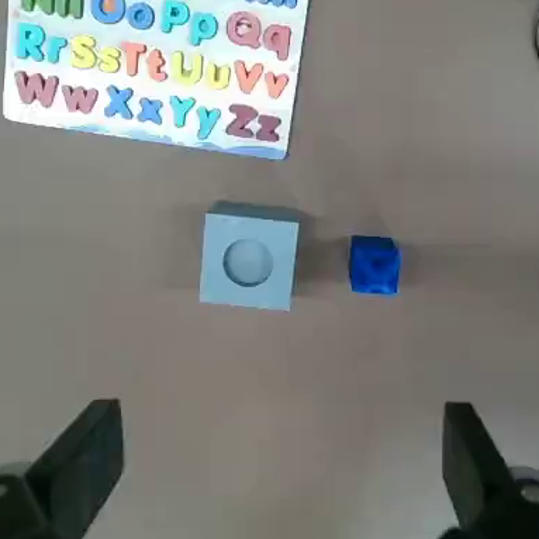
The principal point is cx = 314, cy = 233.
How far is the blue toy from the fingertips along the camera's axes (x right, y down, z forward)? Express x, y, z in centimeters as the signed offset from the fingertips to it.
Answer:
[6.6, -1.6, 38.4]
